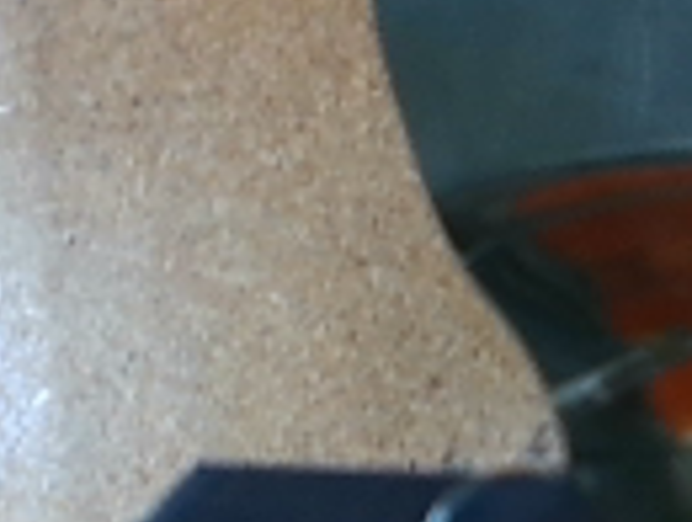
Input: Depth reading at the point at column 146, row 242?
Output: 24.7 cm.
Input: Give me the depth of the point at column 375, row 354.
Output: 24.5 cm.
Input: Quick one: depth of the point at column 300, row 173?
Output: 24.6 cm.
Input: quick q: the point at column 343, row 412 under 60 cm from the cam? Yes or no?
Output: Yes.
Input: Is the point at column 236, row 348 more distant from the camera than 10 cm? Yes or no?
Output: Yes.
